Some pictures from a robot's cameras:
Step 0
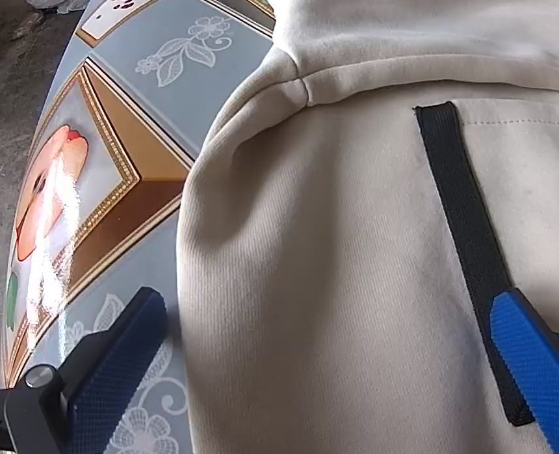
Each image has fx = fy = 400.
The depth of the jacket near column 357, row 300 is 11.7 centimeters.
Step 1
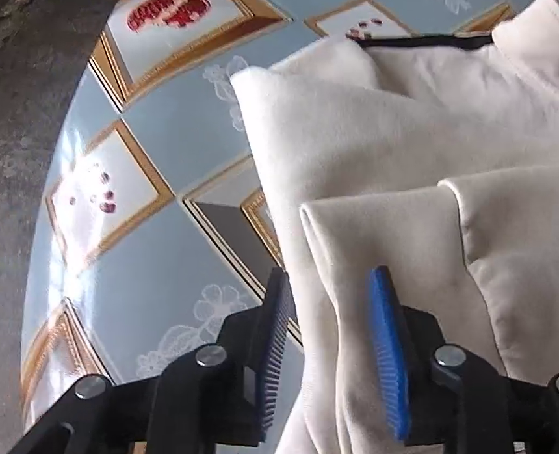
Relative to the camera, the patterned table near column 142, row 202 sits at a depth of 18.8 centimeters.
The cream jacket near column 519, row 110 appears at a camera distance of 22.0 centimeters.
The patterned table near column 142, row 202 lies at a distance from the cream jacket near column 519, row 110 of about 23.5 centimeters.
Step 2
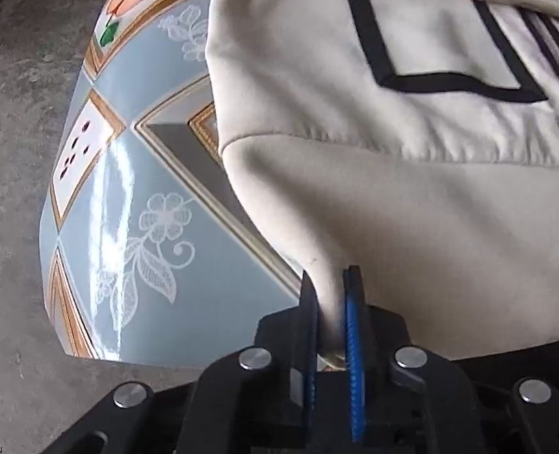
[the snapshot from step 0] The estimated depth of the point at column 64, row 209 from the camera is 14.7 centimeters.
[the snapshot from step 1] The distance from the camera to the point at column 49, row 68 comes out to 81.9 centimeters.
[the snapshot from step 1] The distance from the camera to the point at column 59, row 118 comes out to 76.2 centimeters.
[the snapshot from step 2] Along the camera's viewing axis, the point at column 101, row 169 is 18.0 centimeters out.
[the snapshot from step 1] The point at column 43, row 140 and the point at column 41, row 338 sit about 72.6 centimeters from each other.
